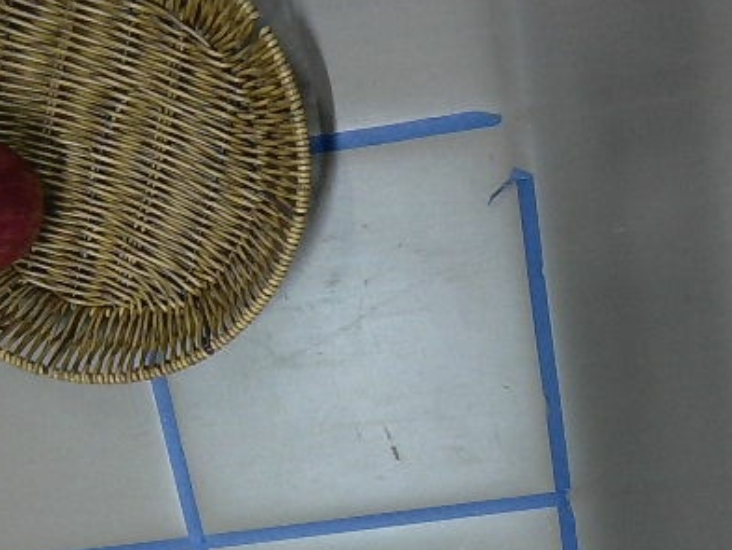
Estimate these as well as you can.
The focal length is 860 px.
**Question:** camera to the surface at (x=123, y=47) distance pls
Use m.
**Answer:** 0.499 m

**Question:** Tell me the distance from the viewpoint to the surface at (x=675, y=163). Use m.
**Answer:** 0.477 m

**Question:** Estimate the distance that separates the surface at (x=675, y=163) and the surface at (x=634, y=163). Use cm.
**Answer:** 2.3 cm

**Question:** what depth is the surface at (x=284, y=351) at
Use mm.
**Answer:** 528 mm

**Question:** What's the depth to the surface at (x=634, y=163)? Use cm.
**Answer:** 48.0 cm

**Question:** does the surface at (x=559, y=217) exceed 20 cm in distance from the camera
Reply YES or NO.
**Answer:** YES

